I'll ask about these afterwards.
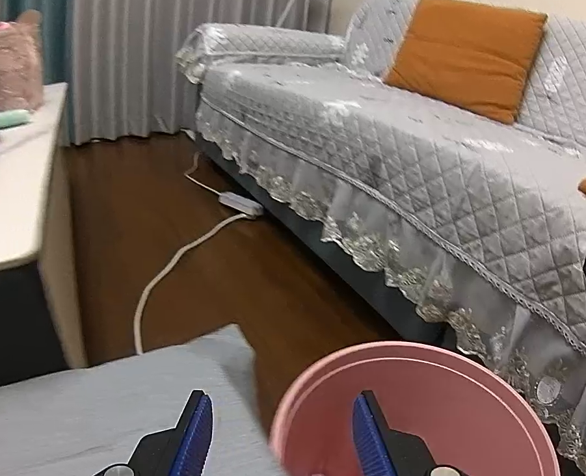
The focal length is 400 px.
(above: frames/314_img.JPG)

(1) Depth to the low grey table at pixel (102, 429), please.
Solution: That's 20.9 cm.
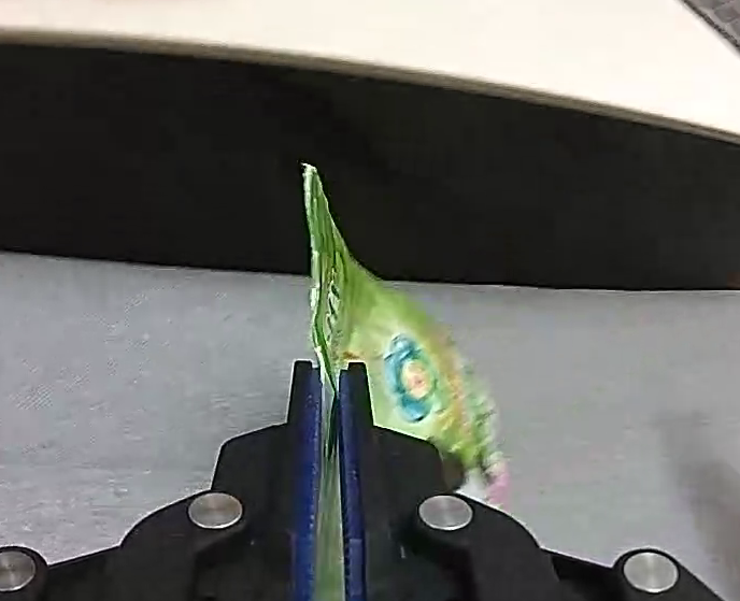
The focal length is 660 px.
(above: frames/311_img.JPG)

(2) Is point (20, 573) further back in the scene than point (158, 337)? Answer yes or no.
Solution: No.
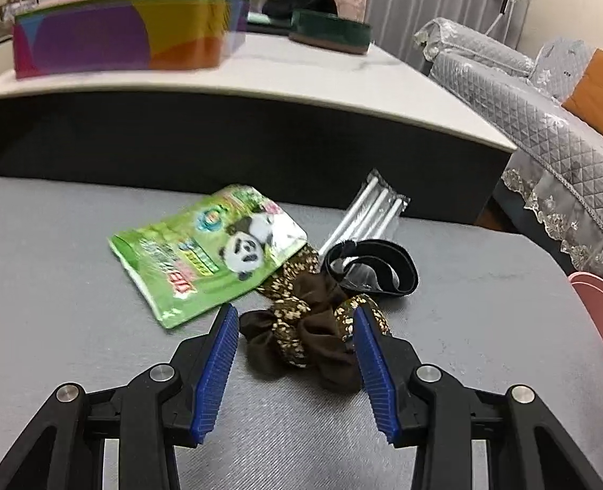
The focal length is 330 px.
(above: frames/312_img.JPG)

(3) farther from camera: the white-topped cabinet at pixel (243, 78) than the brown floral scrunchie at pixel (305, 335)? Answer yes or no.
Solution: Yes.
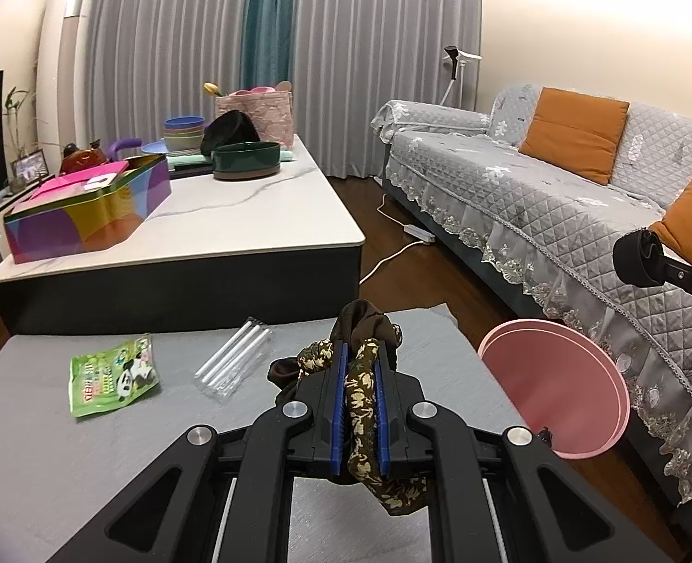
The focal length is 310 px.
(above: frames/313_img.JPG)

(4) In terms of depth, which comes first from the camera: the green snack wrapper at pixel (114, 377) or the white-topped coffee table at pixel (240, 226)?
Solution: That's the green snack wrapper.
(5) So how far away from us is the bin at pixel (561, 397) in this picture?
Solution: Maybe 41.0 cm.
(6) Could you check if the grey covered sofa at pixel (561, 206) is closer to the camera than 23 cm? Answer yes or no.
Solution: No.
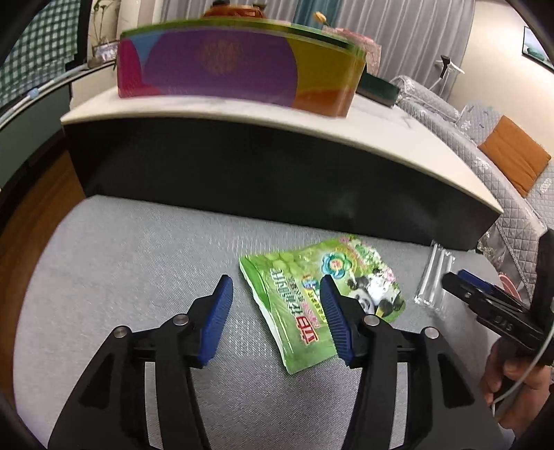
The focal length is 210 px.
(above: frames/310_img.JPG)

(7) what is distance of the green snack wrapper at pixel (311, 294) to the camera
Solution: About 16.3 cm.
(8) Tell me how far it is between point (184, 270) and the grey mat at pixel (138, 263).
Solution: They're about 4.2 cm apart.
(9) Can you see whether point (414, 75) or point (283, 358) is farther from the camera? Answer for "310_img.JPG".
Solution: Point (414, 75) is further.
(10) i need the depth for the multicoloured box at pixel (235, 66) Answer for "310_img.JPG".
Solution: 13.3 cm from the camera.
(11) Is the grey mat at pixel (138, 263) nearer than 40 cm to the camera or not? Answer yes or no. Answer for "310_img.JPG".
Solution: Yes.
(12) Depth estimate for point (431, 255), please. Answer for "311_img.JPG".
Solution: 27.4 cm from the camera.
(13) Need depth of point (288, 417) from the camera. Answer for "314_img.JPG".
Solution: Roughly 28.5 cm from the viewpoint.
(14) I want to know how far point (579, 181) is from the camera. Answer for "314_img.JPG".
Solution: Roughly 55.7 cm from the viewpoint.
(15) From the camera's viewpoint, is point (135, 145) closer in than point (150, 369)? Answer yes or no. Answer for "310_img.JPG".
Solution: No.
